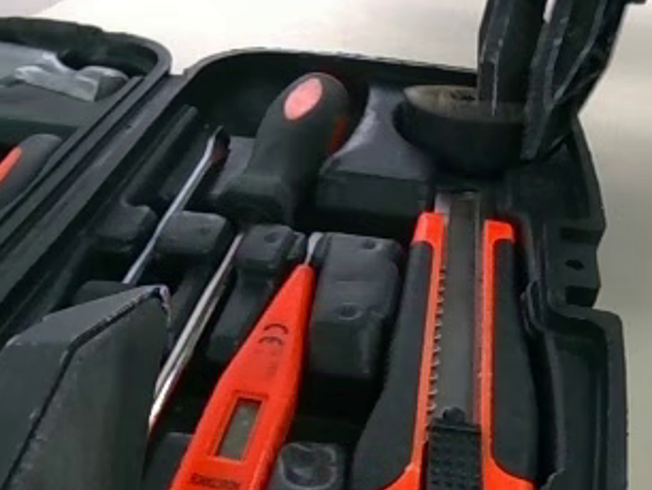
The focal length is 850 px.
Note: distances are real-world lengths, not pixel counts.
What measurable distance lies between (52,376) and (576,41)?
0.725ft

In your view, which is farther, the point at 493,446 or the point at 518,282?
the point at 518,282

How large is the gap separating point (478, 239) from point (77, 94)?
14.9cm

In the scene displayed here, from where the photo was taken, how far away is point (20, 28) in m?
0.331

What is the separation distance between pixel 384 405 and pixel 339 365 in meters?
0.018

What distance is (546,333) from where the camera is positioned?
0.635 feet

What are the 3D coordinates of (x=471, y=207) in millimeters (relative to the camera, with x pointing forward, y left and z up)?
(251, -44, 11)

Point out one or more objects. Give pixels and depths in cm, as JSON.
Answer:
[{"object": "small dark tape roll", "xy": [461, 124], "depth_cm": 26.8}, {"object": "orange-and-black utility knife", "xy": [448, 442], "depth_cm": 17.0}, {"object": "thin all-orange tester", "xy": [224, 454], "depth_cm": 16.6}]

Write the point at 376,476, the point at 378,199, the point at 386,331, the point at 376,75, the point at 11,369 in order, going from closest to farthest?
the point at 11,369 < the point at 376,476 < the point at 386,331 < the point at 378,199 < the point at 376,75

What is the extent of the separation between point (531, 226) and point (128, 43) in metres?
0.171

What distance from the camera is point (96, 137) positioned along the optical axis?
261 mm

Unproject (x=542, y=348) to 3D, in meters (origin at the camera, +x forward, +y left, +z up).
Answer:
(0.191, -0.050, -0.024)

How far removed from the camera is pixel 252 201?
237mm

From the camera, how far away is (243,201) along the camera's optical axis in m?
0.237

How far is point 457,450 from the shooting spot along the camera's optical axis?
167mm

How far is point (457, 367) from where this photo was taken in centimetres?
19.0

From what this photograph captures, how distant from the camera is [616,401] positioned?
16.8 cm

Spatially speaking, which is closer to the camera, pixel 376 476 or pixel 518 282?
pixel 376 476
